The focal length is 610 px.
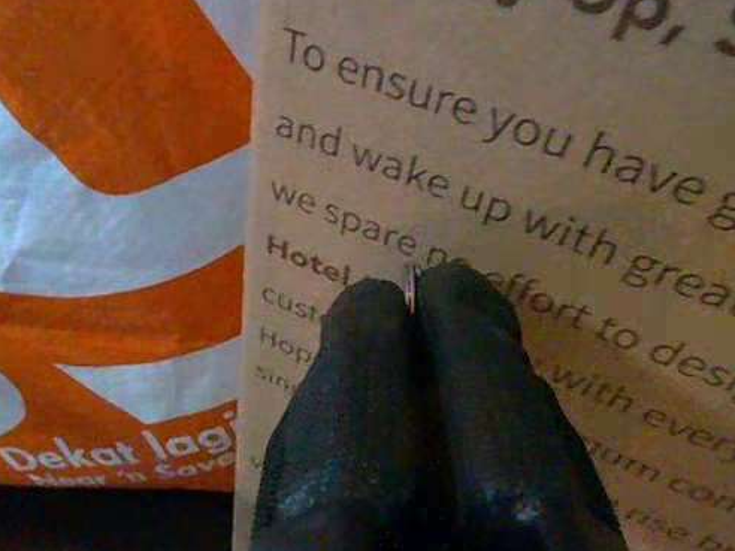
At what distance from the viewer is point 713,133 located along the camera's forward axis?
7.4 centimetres

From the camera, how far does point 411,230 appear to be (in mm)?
102

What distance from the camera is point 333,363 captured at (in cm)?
7.1

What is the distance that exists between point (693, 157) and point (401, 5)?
0.042 meters

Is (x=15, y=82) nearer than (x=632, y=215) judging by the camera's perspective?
No

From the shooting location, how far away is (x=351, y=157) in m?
0.098

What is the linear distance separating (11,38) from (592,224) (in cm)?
12.9

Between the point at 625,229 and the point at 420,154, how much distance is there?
3.2 cm

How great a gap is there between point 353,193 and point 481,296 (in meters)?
0.031

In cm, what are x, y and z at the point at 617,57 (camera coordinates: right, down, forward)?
(3.0, -2.7, 7.3)

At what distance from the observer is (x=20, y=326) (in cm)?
19.0

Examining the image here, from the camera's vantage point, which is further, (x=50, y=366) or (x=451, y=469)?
(x=50, y=366)

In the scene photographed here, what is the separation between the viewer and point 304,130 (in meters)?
0.099

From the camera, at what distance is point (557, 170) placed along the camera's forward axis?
3.36 inches

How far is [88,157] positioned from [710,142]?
0.138 m

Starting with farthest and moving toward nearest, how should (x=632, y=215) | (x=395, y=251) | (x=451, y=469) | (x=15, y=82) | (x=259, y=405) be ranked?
(x=259, y=405)
(x=15, y=82)
(x=395, y=251)
(x=632, y=215)
(x=451, y=469)

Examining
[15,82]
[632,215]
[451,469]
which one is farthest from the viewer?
[15,82]

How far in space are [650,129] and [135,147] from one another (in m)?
0.122

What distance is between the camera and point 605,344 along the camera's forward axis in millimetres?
101

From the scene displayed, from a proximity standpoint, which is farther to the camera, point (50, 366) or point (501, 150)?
point (50, 366)

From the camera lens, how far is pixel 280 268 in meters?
0.127

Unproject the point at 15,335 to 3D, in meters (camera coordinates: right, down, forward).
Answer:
(-0.113, 0.019, 0.193)

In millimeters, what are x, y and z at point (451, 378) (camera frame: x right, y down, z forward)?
(10, 12, 70)
